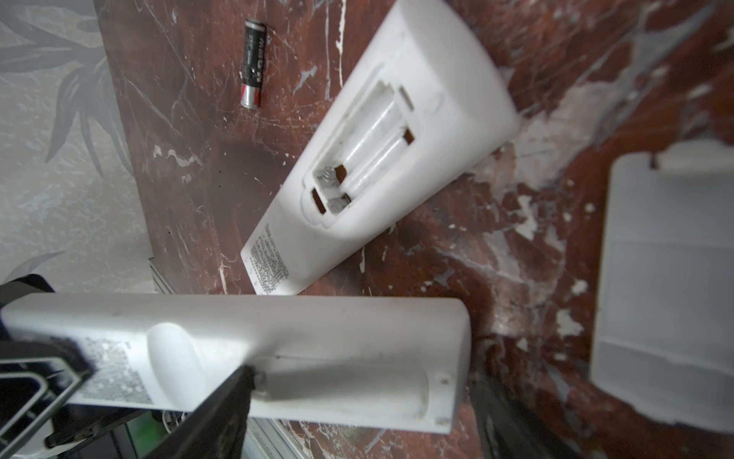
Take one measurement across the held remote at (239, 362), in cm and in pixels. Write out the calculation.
Physical span: about 14.4 cm
Opposite edges: (87, 360), (468, 366)
Span in pixels = sqrt((468 - 87)^2 + (366 - 360)^2) = 381 px
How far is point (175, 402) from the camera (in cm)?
10.5
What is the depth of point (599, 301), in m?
0.070
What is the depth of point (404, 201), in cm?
8.9
